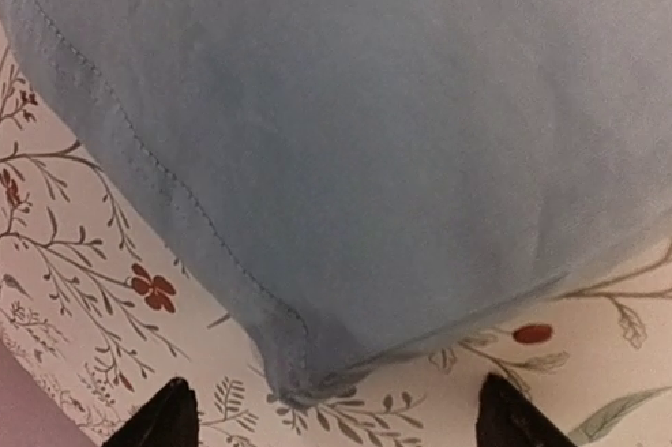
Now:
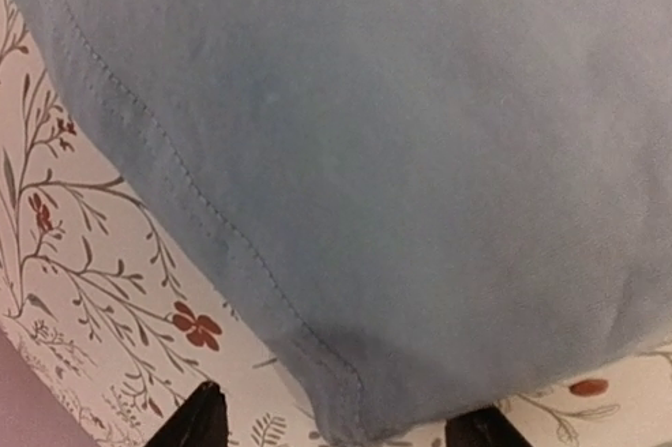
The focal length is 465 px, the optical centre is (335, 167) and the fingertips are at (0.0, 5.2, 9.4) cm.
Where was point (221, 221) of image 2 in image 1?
[163, 171]
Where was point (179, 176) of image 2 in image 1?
[124, 131]
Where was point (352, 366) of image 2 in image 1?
[296, 312]
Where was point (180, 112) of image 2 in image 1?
[123, 68]
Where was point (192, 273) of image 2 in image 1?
[145, 231]
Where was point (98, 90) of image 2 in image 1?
[52, 54]
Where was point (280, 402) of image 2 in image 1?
[235, 364]
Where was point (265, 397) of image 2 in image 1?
[221, 359]
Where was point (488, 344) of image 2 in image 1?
[422, 285]
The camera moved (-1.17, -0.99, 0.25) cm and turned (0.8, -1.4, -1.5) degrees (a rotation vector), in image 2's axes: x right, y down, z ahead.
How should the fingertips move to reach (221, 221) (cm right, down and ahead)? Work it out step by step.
Match in image 1: (163, 171)
Lens distortion: small
Corrected for the turn = (163, 171) rotated by (-0.8, 1.4, 1.5) degrees = (176, 173)
Shift in y = 173 − 221 = -48 px
Pixels from centre = 173 − 167 = 6 px
Depth = (focal length × move down − pixels from centre × move ahead) ÷ shift = (465 × (-0.99) − 6 × 0.25) ÷ (-48) = (-460.35 − 1.5) ÷ (-48) = -461.85 ÷ (-48) = 9.6 cm
Right of the camera = (x − centre x) × depth ÷ focal length = (221 − 335) × 9.6 ÷ 465 = -2.4 cm
Down from the camera = (y − centre y) × depth ÷ focal length = (221 − 167) × 9.6 ÷ 465 = 1.1 cm
Offset = (right, down, depth) − fingertips = (-2.4, 1.1, 9.6) − (0.0, 5.2, 9.4) = (-2.4, -4.1, 0.2) cm
Between the fingers? no
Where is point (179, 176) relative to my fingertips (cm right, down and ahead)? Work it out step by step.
Match in image 1: (124, 131)
Lens distortion: large, but it mostly cancels out here
Corrected for the turn = (124, 131) rotated by (-0.8, 1.4, 1.5) degrees = (139, 133)
Shift in y = 133 − 176 = -43 px
Pixels from centre = 133 − 167 = -34 px
Depth = (focal length × move down − pixels from centre × move ahead) ÷ shift = (465 × (-0.99) − (-34) × 0.25) ÷ (-43) = (-460.35 − (-8.5)) ÷ (-43) = -451.85 ÷ (-43) = 10.5 cm
Right of the camera ≈ -3.7 cm
Down from the camera ≈ 0.2 cm
Offset = (right, down, depth) − fingertips = (-3.7, 0.2, 10.5) − (0.0, 5.2, 9.4) = (-3.7, -5.0, 1.1) cm
Between the fingers? no
